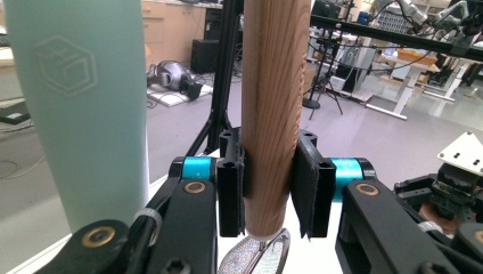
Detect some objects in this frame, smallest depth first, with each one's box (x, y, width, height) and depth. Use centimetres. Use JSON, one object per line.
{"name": "black tripod", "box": [186, 0, 58, 156], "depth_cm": 158.9}
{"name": "wooden cabinet", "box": [142, 1, 64, 66], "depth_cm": 292.2}
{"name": "white desk", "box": [366, 56, 74, 64], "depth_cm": 311.6}
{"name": "black tripod", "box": [303, 30, 40, 90], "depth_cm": 313.6}
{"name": "black speaker", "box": [190, 40, 29, 34], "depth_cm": 320.3}
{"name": "white desk", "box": [423, 58, 57, 44], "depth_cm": 439.6}

